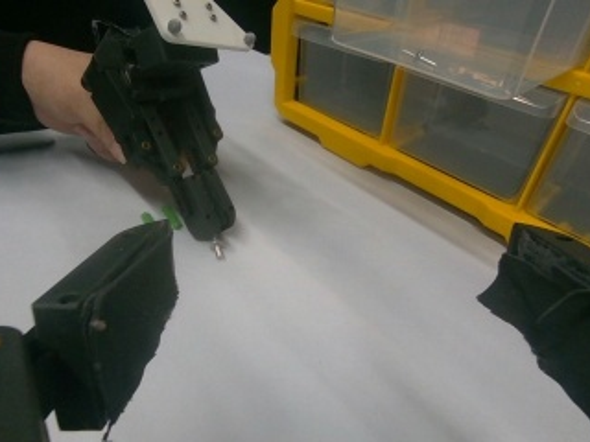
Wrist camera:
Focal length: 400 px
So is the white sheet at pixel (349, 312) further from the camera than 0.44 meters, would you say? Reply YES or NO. NO
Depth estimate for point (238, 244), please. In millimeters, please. 270 millimeters
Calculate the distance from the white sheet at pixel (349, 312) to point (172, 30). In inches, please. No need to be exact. 7 inches
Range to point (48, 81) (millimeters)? 282 millimeters
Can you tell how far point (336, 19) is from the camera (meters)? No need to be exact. 0.24 meters
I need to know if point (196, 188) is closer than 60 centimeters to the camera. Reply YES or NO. YES
